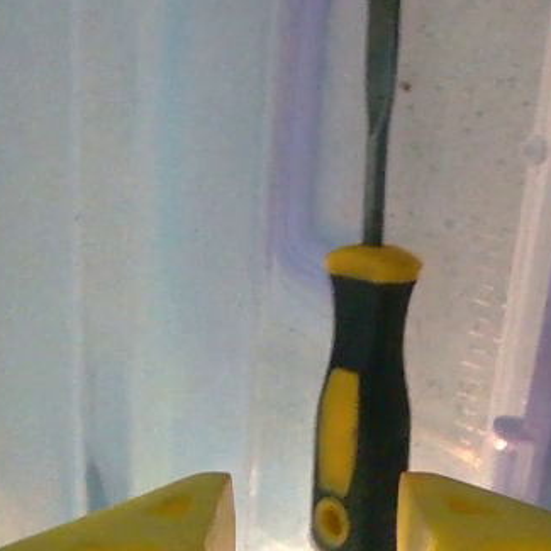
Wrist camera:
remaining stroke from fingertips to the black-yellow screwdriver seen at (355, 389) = 1 in
